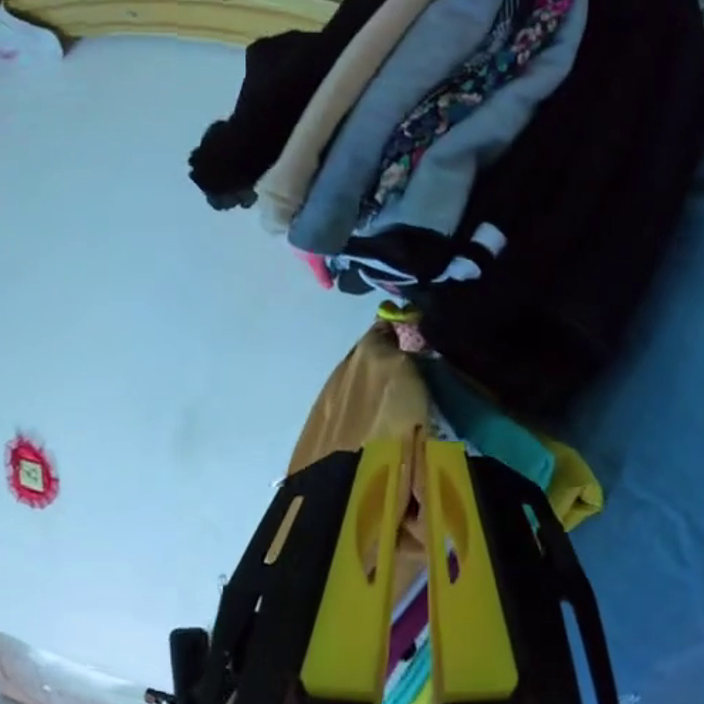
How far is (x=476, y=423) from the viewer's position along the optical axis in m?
0.266

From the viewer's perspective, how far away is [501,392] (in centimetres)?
29.8

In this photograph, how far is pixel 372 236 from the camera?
0.880ft

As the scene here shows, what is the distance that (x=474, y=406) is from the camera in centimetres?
28.1

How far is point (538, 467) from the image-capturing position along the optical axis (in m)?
0.213
